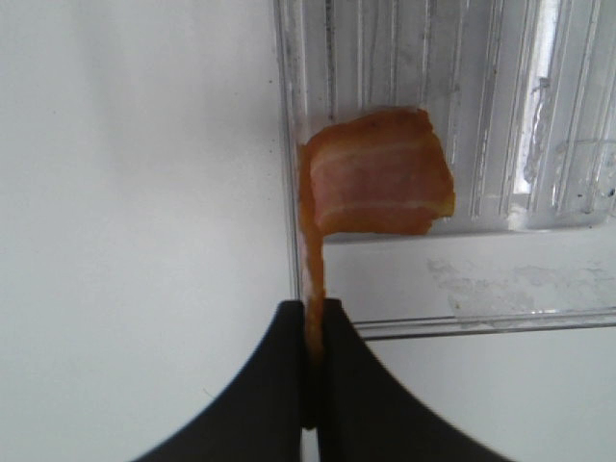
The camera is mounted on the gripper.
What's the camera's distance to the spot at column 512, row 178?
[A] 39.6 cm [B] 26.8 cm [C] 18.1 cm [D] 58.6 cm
C
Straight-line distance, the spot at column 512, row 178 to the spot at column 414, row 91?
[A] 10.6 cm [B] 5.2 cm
B
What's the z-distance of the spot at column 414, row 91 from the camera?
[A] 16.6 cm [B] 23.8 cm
A
